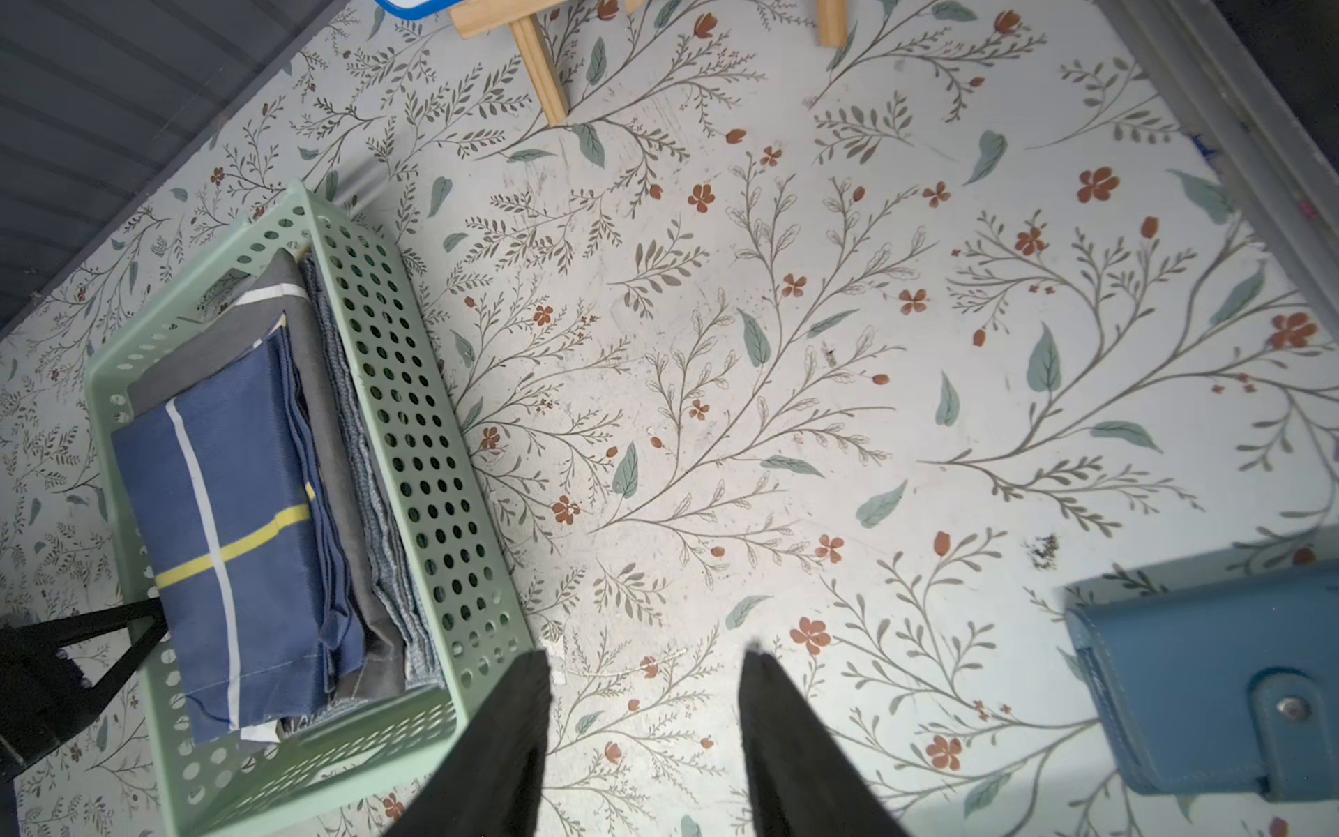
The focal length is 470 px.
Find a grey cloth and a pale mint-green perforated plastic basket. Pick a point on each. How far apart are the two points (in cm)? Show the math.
Grey cloth: pixel (379, 524), depth ≈ 28.8 cm
Pale mint-green perforated plastic basket: pixel (230, 789), depth ≈ 32.4 cm
Difference across the image ≈ 21.8 cm
Depth difference = 32.4 - 28.8 = 3.6 cm
Distance = √(difference across the image² + depth difference²) = √(21.8² + 3.6²) = 22.1 cm
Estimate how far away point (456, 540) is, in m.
0.289
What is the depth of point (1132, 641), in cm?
20.6
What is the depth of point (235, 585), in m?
0.299
